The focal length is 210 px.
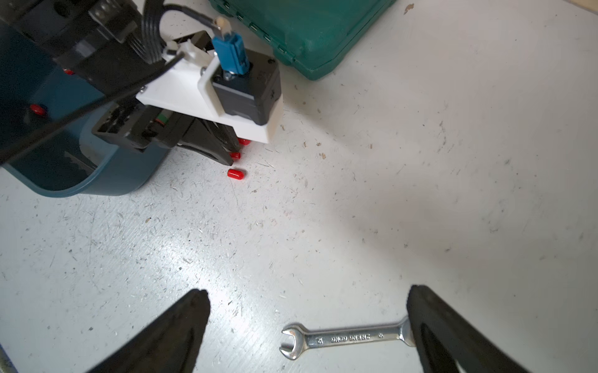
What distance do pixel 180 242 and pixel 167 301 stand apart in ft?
0.191

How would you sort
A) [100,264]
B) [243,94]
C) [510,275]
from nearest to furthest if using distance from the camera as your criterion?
[243,94]
[510,275]
[100,264]

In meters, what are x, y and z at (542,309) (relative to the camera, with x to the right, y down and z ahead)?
(0.227, 0.113, 0.198)

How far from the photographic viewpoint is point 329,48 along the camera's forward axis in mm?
225

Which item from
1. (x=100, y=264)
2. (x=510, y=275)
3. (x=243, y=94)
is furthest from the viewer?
(x=100, y=264)

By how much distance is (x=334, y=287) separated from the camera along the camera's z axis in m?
0.216

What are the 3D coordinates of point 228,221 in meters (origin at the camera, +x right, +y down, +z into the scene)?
(-0.086, 0.041, 0.238)

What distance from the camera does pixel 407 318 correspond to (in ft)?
0.669

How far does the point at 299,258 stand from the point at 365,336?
0.093m

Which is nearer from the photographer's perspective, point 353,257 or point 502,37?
point 353,257

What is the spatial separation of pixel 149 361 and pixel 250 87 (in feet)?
0.414

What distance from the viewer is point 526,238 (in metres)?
0.211

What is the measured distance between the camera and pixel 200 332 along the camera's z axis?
0.310 ft

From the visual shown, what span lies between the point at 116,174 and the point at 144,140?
0.085 m

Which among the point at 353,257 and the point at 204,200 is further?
the point at 204,200

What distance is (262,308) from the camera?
217mm

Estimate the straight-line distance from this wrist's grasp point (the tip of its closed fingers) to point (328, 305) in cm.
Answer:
13.7

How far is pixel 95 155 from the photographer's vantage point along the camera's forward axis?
26.6 cm

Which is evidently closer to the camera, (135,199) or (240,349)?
(240,349)

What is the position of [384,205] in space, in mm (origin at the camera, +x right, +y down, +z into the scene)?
(88, 23, 228)

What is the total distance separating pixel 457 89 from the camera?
0.249m

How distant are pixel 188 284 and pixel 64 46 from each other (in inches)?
8.17

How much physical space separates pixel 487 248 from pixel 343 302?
15.5 centimetres

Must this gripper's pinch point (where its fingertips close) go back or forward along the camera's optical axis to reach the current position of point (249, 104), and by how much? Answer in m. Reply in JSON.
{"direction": "forward", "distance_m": 0.038}

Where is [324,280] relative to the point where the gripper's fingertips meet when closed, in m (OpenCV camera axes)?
(0.022, 0.044, 0.122)

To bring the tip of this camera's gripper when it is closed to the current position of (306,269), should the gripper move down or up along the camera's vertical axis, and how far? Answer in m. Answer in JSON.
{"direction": "down", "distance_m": 0.035}

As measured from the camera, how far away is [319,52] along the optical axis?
0.224m
